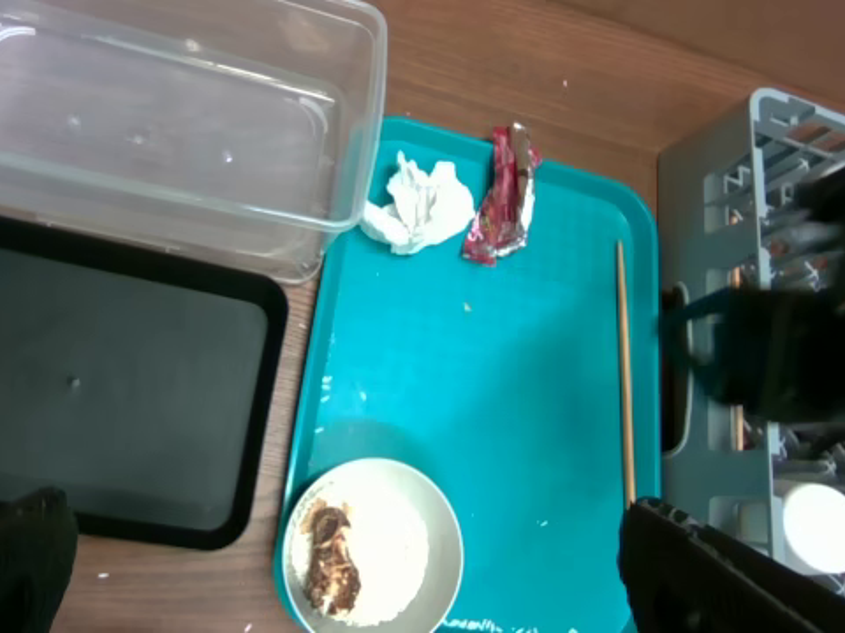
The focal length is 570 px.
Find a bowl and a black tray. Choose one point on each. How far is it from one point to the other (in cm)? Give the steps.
Bowl: pixel (370, 477), depth ≈ 41.1 cm
Black tray: pixel (37, 357), depth ≈ 39.0 cm
Offset in the image plane ≈ 24.5 cm
Depth offset = 41.1 - 39.0 = 2.1 cm
Straight-line distance = √(offset in the image plane² + depth offset²) = √(24.5² + 2.1²) = 24.6 cm
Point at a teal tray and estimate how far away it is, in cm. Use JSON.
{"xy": [460, 384], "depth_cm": 46.0}
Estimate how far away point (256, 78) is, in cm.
48.6
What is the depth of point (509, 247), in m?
0.48
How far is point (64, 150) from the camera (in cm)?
43.4
